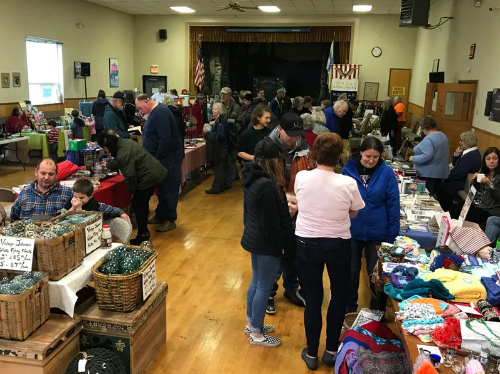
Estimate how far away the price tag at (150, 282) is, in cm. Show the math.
Edges: (154, 259), (144, 301)
True size ≈ 27.6 cm
Size in pixels = √((154 − 144)² + (301 − 259)²) = 43 px
Focal length ≈ 470 px
Distance = focal length × true size ÷ size in pixels = 470 × 27.6 ÷ 43 = 301.7 cm
